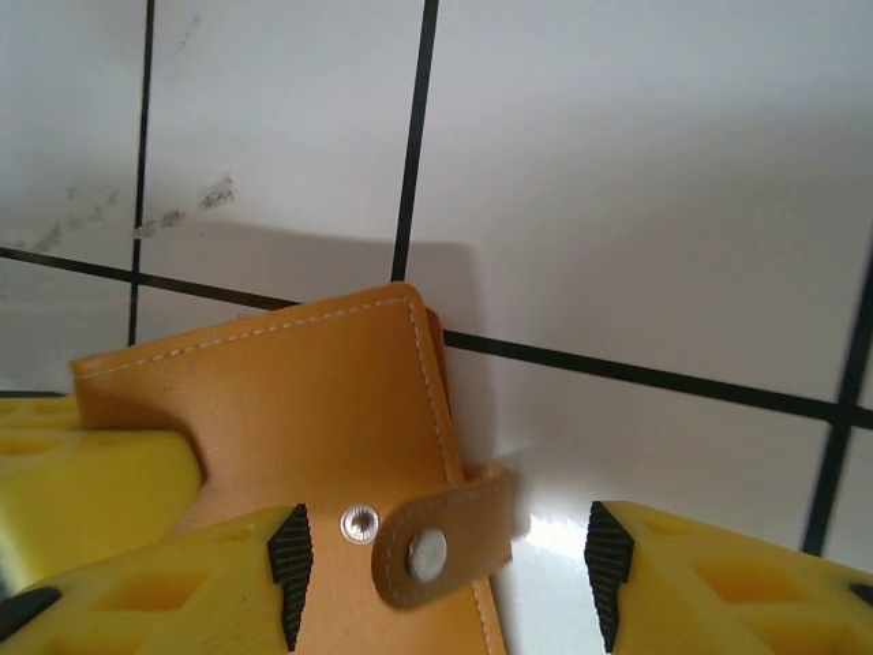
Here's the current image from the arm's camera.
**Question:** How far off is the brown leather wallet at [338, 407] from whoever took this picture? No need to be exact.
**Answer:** It's 121 mm away.

